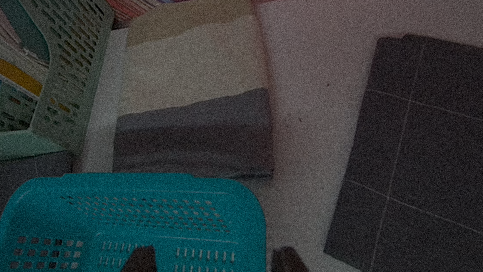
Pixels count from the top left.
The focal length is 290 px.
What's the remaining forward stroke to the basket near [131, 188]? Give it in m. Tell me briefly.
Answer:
Estimated 0.142 m.
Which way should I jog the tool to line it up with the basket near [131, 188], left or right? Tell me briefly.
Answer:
Left, that's it.
